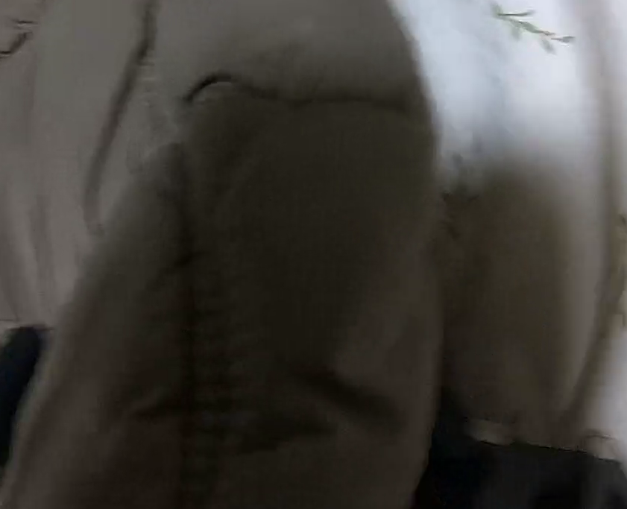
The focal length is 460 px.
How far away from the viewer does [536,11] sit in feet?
0.382

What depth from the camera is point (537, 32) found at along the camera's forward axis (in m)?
0.116

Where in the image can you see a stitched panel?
(205, 291)

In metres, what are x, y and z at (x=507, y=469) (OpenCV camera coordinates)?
(0.034, 0.035, 0.065)

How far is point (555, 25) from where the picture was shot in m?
0.112

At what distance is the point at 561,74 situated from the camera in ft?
0.360

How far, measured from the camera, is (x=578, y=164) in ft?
0.342

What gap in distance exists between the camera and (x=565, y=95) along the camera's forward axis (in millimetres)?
108

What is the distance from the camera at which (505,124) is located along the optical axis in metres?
0.119

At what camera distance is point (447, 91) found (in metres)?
0.133
